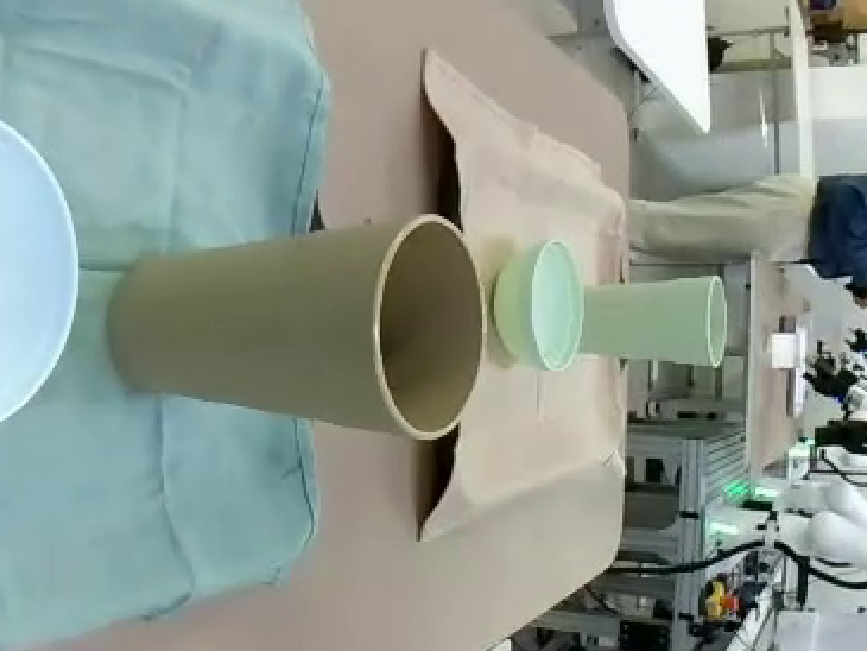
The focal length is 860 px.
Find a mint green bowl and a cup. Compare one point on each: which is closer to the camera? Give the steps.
Mint green bowl: pixel (540, 293), depth ≈ 75.8 cm
Cup: pixel (338, 324), depth ≈ 31.6 cm
Comparison: 31.6 < 75.8
Answer: cup
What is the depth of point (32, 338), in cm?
31.4
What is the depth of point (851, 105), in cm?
349.2
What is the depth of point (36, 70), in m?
0.340
